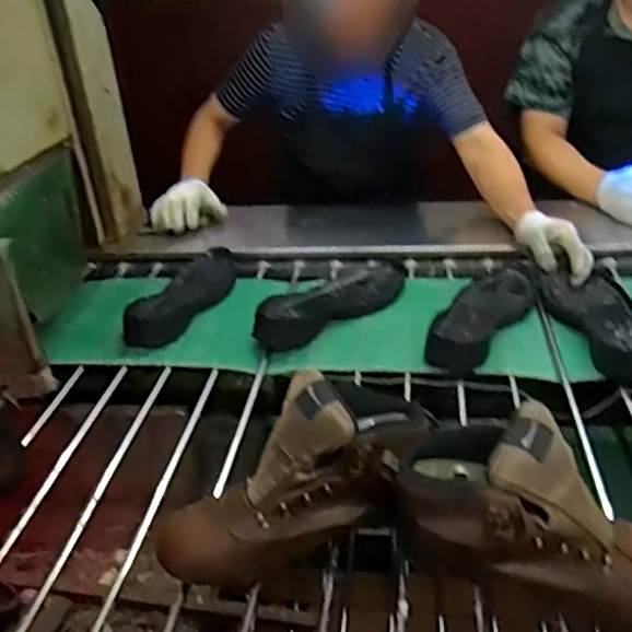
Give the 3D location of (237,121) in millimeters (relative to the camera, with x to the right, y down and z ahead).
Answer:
(-174, -432, 1429)

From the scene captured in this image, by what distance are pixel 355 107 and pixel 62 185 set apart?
67.9 cm

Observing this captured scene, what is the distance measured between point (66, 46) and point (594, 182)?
101.4 centimetres

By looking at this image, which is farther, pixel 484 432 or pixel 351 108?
pixel 351 108

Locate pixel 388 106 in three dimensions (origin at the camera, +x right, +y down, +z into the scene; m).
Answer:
(0.165, -0.475, 1.458)

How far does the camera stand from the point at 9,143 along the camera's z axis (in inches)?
37.32

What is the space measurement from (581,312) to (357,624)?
588 millimetres

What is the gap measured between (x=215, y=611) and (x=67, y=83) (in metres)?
0.885

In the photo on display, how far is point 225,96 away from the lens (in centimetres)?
142.9

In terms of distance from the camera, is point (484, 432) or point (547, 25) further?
point (547, 25)

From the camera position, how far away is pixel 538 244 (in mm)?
1063

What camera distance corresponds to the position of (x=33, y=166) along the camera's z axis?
102.3cm

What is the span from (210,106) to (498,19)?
121.9cm

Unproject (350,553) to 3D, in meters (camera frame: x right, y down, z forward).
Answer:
(0.055, 0.381, 1.029)

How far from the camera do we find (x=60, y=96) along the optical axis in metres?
1.086

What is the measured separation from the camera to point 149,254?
122.6cm

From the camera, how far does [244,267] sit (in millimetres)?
1193

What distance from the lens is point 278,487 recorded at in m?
0.604

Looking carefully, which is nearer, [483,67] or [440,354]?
[440,354]

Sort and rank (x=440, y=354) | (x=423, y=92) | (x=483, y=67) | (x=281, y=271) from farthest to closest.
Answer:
(x=483, y=67)
(x=423, y=92)
(x=281, y=271)
(x=440, y=354)

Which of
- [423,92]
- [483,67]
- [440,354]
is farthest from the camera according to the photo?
[483,67]

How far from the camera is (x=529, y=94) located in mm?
1389

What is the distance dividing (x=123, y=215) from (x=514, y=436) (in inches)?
37.89
